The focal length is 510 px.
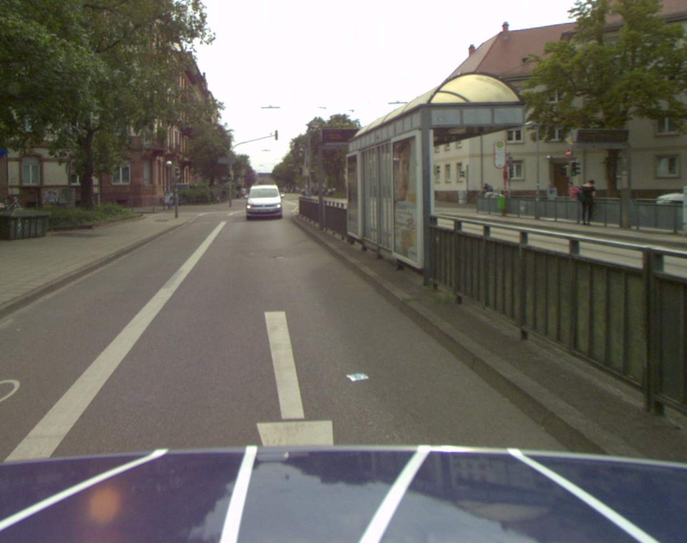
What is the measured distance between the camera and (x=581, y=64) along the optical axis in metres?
37.8

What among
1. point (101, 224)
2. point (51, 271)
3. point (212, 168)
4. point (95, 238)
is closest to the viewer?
point (51, 271)

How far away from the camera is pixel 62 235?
51.0 ft

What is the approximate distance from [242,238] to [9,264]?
24.9 ft

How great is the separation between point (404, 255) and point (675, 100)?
3344cm

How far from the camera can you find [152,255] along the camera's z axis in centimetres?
1287

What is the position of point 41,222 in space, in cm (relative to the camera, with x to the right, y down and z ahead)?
(-915, -139, 1406)

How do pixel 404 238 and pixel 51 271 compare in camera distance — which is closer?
pixel 404 238

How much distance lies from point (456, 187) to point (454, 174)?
1.35m

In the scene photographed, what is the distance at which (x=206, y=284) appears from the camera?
8.88m

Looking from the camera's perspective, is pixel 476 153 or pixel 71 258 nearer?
pixel 71 258

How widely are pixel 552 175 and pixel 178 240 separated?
35.5 meters

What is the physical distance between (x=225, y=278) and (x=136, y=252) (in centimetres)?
537

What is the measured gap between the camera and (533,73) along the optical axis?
128ft

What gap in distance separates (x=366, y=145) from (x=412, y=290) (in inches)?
139

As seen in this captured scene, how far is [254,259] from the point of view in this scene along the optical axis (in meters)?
12.0

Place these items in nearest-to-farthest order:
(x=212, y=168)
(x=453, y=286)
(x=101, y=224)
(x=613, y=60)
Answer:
(x=453, y=286) < (x=101, y=224) < (x=613, y=60) < (x=212, y=168)

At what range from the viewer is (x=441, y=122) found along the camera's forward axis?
6857mm

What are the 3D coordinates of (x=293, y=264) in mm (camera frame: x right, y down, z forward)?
(-1161, -169, 11055)

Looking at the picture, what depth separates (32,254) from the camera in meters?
11.5

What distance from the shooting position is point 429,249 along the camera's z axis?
22.5 feet

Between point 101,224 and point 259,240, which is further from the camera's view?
point 101,224

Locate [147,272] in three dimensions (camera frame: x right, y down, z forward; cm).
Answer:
(-412, 4, 1020)
